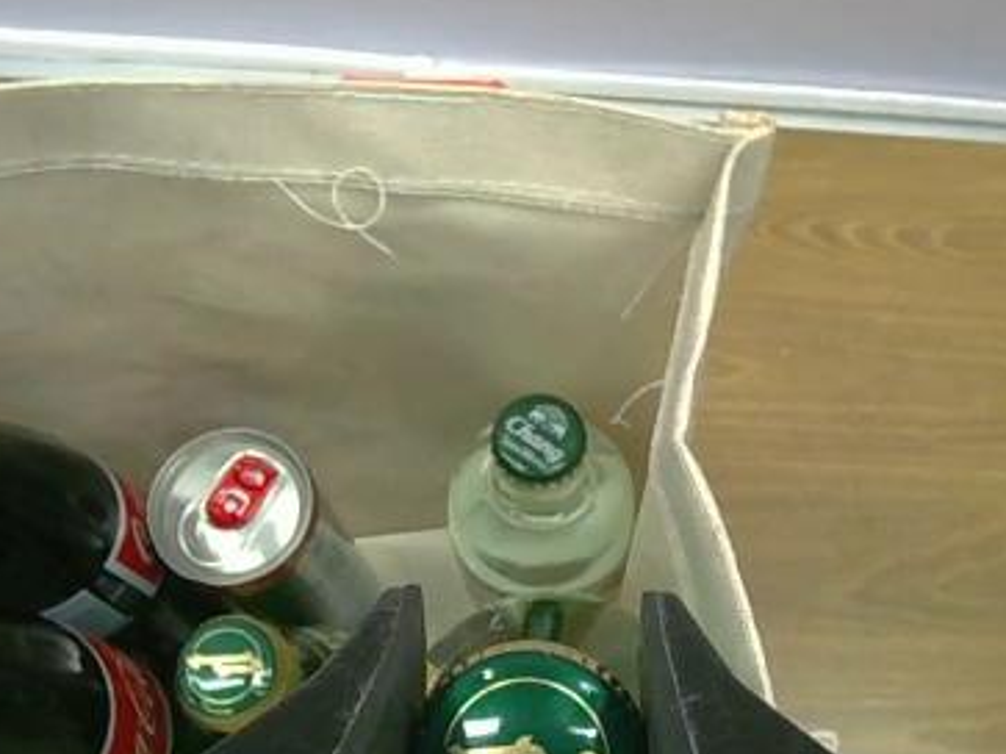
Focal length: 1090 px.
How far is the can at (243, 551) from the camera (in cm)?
33.0
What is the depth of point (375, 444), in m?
0.405
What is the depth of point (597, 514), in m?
0.343
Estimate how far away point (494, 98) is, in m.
0.247
